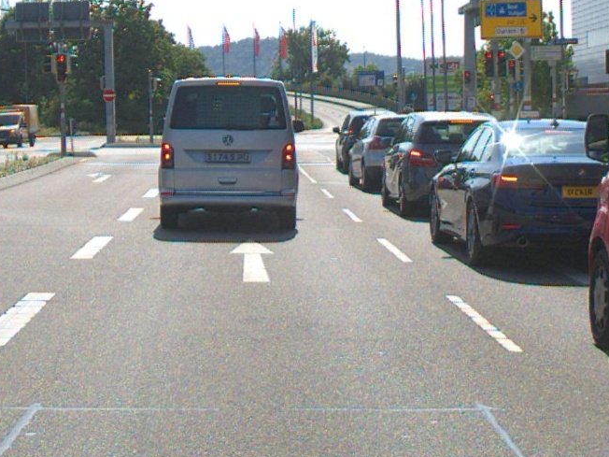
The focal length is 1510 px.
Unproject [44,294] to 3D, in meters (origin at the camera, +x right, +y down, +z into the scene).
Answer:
(-2.16, 0.52, 12.52)

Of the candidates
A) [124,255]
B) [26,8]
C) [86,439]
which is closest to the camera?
[86,439]

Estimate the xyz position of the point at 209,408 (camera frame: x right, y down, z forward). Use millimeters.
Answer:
(-497, 888, 7908)

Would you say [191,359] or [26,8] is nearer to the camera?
[191,359]

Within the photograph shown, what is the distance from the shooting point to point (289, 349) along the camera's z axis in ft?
32.6

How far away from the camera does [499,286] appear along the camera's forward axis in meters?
13.6

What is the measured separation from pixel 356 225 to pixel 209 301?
28.7 feet

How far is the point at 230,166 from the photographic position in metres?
19.5

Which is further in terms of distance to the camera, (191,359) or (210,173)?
(210,173)

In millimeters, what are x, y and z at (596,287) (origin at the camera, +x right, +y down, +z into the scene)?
(1978, 378, 10353)

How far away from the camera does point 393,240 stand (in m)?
18.5

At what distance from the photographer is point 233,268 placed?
14904 mm

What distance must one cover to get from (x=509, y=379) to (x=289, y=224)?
1149 cm

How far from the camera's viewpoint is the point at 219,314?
11463mm

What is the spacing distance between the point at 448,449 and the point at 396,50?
226 ft

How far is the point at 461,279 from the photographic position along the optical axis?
14056 mm

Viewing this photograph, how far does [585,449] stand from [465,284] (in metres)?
6.55

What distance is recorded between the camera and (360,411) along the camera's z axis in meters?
7.90

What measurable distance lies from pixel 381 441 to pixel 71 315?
467 centimetres

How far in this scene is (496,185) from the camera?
1507cm

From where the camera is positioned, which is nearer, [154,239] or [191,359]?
[191,359]

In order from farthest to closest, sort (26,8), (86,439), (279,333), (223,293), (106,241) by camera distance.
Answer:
(26,8) > (106,241) > (223,293) > (279,333) > (86,439)

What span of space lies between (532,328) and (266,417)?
372 centimetres
